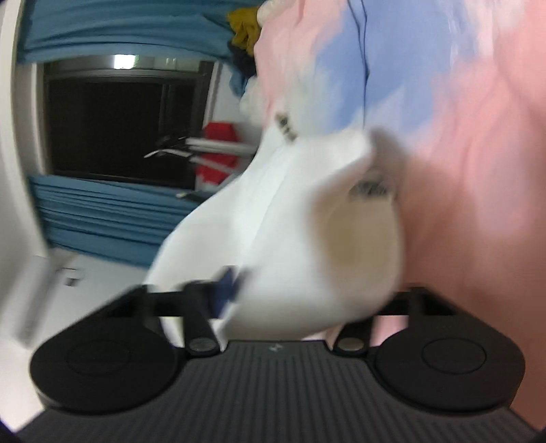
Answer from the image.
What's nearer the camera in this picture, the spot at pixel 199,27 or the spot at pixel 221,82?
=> The spot at pixel 199,27.
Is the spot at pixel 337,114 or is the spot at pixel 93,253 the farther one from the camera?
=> The spot at pixel 93,253.
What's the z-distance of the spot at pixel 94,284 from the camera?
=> 184.3 centimetres.
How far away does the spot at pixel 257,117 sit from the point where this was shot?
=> 109.6 centimetres.
